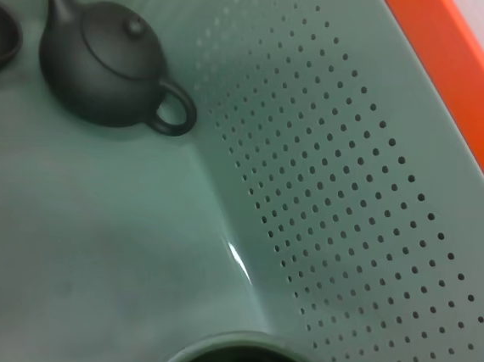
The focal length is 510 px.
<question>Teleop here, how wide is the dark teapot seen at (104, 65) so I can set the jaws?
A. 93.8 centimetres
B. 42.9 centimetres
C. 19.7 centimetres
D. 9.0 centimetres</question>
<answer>D</answer>
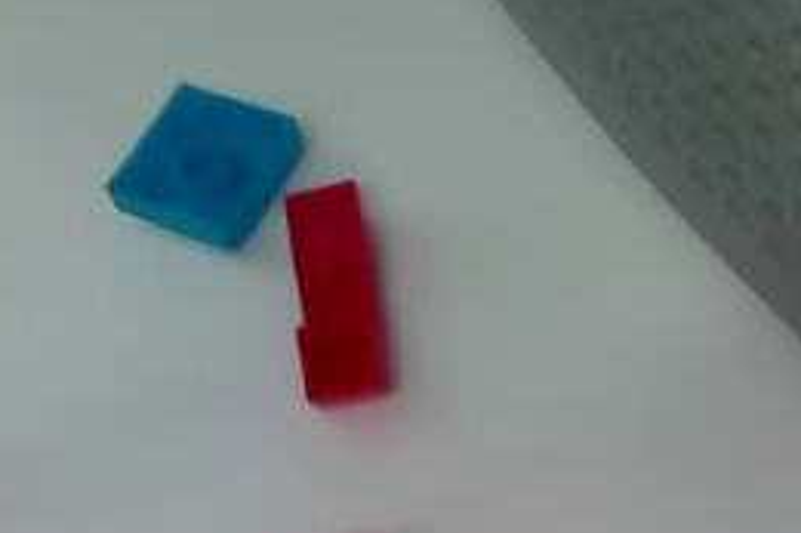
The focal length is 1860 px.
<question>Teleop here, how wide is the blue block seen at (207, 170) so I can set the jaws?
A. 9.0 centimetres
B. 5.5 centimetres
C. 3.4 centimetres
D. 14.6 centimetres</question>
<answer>C</answer>
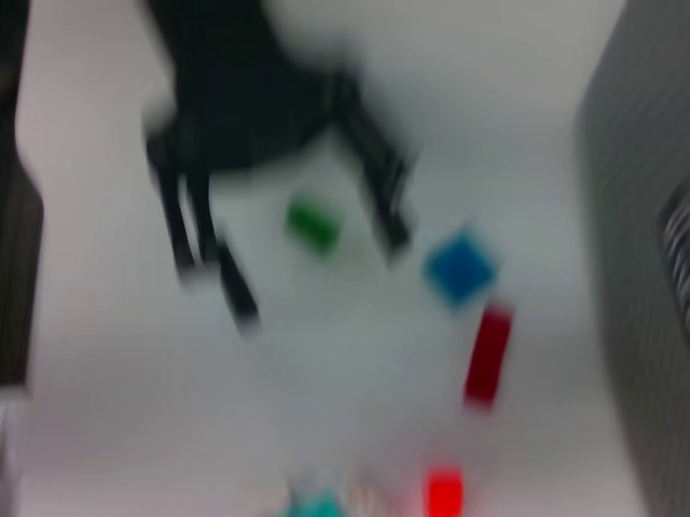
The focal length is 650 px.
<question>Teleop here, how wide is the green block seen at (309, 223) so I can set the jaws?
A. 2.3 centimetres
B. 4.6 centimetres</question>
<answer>A</answer>
